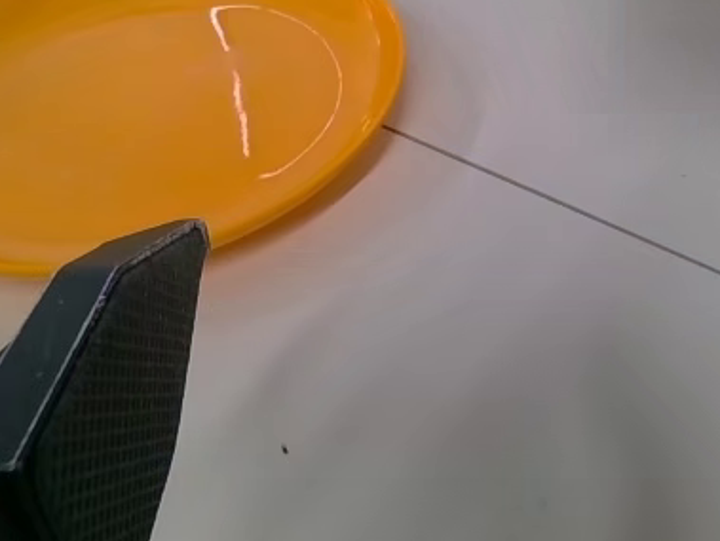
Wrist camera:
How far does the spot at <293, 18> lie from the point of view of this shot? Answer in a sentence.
The spot at <293, 18> is at a depth of 301mm.
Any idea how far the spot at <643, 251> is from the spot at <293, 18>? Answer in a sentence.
The spot at <643, 251> and the spot at <293, 18> sit about 168mm from each other.
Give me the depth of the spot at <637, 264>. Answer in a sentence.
From where the picture was taken, the spot at <637, 264> is about 218mm away.
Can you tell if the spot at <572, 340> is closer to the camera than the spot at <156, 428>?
No
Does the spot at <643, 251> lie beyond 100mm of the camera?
Yes
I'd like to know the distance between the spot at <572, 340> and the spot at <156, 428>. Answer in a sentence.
Measured in 3D, the distance from the spot at <572, 340> to the spot at <156, 428> is 141mm.
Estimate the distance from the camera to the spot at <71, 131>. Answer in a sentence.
The range from the camera to the spot at <71, 131> is 268mm.
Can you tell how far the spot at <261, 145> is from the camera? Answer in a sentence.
From the viewpoint of this photo, the spot at <261, 145> is 252mm away.
